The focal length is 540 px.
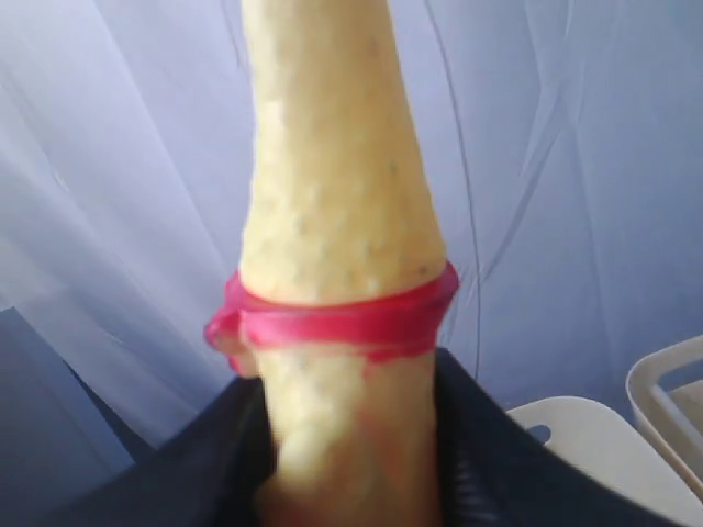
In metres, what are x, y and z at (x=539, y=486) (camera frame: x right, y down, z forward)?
(0.023, 0.031, 0.068)

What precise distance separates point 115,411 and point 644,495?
0.669m

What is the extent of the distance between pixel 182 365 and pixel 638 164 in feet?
1.957

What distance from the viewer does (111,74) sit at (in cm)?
50.5

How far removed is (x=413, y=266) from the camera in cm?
8.4

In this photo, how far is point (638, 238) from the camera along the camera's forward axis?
0.647 metres

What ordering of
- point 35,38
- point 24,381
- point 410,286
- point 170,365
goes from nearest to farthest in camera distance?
point 410,286 → point 35,38 → point 170,365 → point 24,381

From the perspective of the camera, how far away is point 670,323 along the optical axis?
0.708 m

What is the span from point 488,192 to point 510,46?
0.151 metres

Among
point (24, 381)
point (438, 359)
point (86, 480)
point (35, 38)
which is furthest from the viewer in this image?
point (86, 480)

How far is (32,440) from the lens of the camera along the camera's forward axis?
3.122 feet

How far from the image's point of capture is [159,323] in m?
0.654

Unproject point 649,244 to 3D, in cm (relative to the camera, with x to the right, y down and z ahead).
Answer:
(35.8, 0.6, 65.3)

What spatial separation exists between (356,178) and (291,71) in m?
0.019

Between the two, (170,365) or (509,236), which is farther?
(170,365)

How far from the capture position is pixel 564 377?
72.8 centimetres

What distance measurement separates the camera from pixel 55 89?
1.668ft

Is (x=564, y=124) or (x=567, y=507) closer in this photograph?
(x=567, y=507)

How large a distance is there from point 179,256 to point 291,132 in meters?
0.547

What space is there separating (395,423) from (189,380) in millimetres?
695

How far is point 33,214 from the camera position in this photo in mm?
571

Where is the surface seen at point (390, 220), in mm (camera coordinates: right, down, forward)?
(6, -3, 83)
